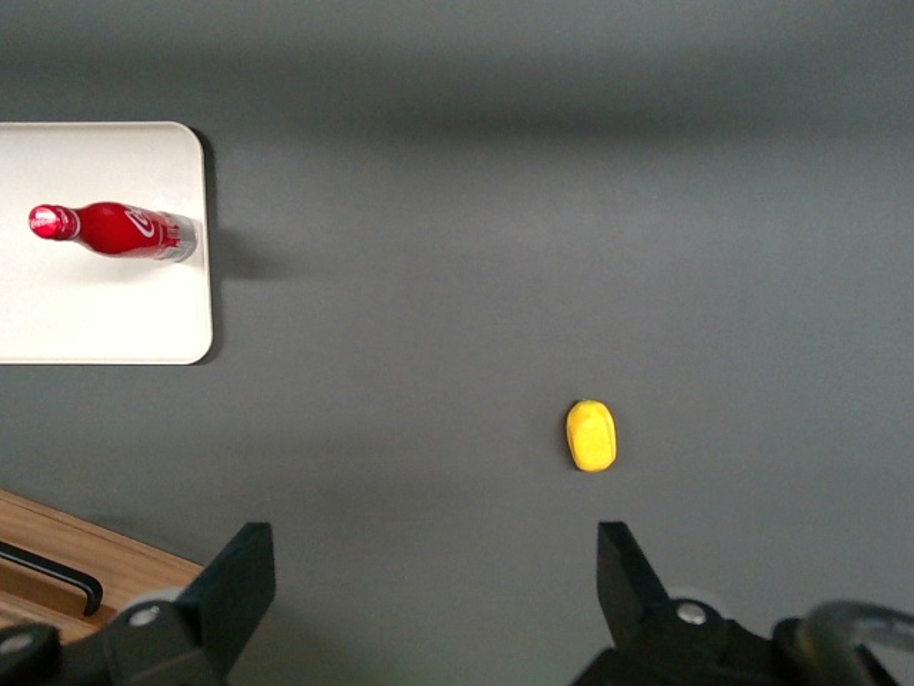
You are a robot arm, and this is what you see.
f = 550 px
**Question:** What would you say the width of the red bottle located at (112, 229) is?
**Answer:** approx. 48 millimeters

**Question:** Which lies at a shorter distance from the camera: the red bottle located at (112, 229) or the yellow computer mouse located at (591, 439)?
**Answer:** the red bottle

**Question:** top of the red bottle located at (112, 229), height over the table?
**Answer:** approx. 179 millimeters

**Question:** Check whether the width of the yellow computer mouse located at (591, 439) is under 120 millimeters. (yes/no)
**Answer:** yes

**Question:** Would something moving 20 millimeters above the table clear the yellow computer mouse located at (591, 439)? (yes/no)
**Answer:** no

